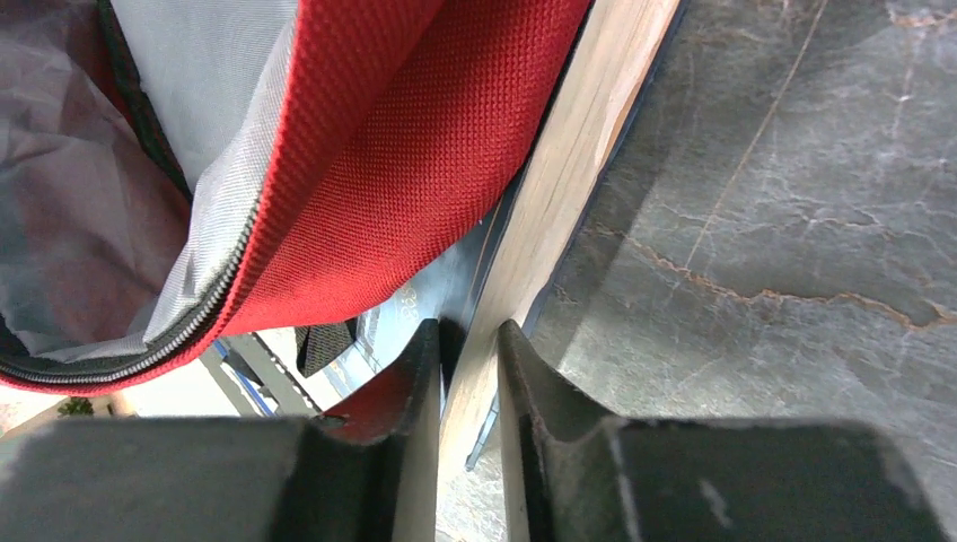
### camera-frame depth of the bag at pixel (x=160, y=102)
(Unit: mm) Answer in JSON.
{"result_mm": 212}

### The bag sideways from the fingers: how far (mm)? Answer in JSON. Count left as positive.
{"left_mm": 137}

